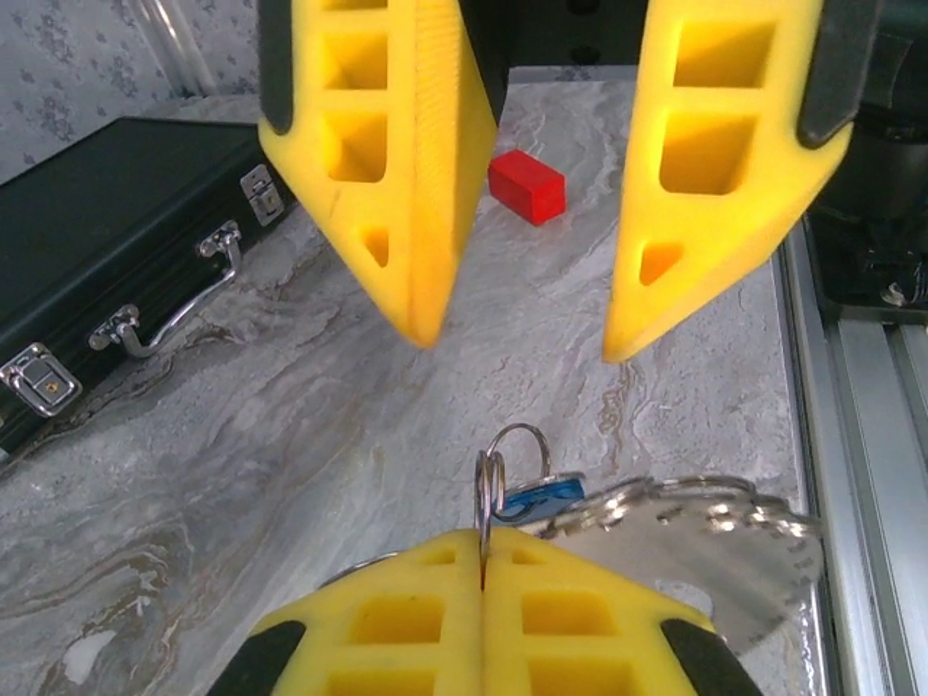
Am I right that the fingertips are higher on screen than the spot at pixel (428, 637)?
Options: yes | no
yes
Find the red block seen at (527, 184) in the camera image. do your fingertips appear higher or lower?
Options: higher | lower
lower
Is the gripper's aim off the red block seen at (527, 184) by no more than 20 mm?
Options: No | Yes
No
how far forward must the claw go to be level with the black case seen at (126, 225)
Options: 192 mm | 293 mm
293 mm
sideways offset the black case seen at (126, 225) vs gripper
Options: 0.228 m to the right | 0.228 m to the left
0.228 m to the left
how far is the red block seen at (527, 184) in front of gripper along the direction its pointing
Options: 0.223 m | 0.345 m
0.345 m
